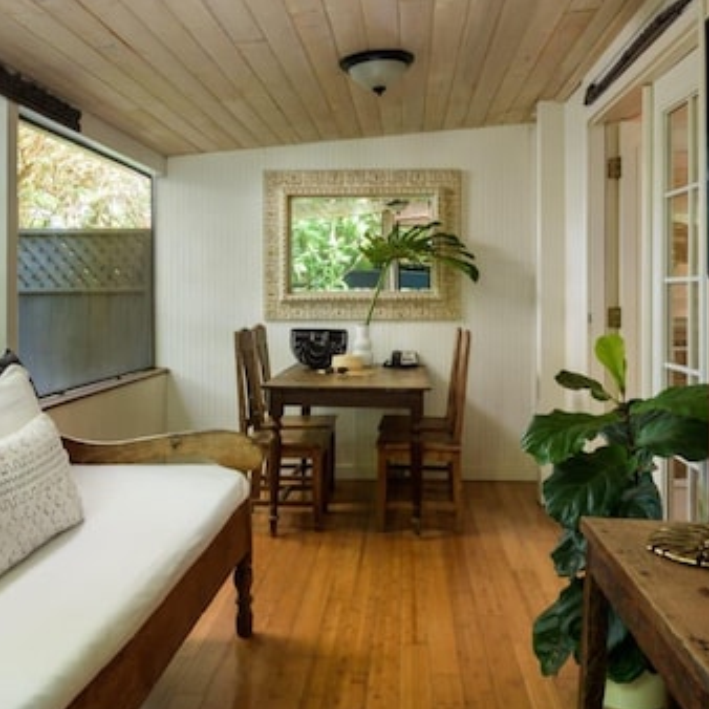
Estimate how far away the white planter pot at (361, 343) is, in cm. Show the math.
Edges: (358, 325), (362, 368)
Real size ≈ 27.1 cm
Size in pixels = √((362 - 358)² + (368 - 325)²) = 43 px
Focal length ≈ 660 px
Depth = focal length × real size / size in pixels = 660 × 27.1 / 43 = 416.0 cm
